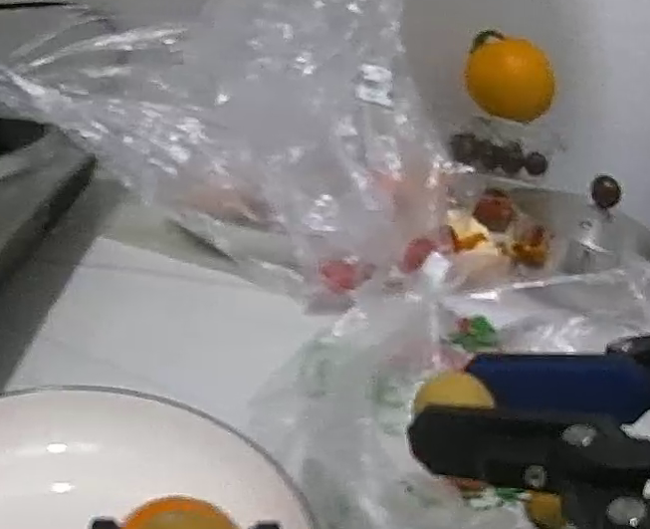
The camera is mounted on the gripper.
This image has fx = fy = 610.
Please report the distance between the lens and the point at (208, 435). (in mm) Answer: Approx. 230 mm.
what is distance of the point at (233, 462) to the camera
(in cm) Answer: Approx. 22.2 cm.
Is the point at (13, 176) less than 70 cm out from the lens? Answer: Yes.
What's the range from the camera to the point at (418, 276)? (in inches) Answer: Approx. 14.0 in.
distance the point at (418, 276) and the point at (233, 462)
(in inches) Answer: Approx. 6.9 in.
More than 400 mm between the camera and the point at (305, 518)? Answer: No.
